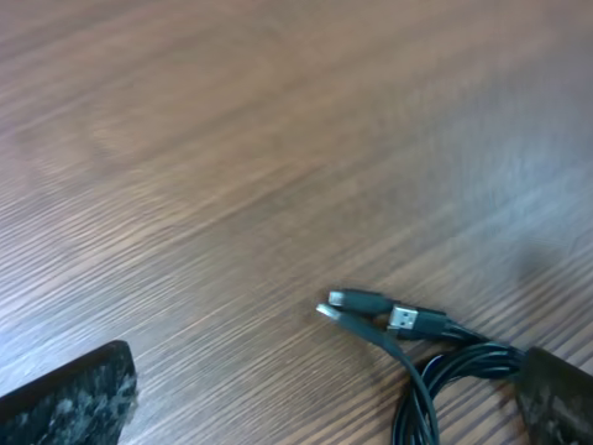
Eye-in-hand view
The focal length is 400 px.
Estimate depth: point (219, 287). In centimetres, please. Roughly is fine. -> 23
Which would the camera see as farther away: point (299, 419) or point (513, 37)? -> point (513, 37)
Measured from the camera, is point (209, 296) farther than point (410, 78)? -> nope
